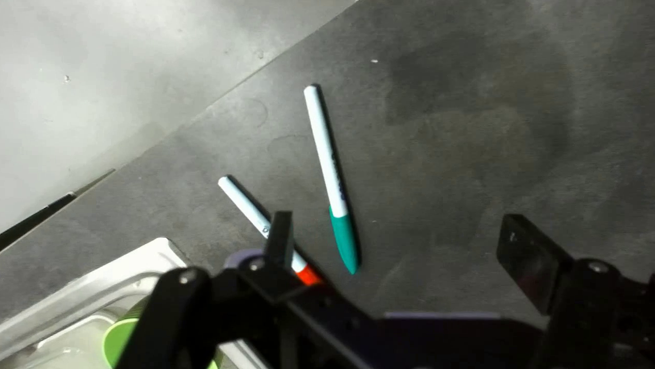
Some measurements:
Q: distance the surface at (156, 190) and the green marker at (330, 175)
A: 142 mm
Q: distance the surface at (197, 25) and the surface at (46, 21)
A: 483 mm
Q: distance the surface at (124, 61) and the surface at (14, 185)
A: 725 mm
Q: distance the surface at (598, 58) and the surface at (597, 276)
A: 165 mm
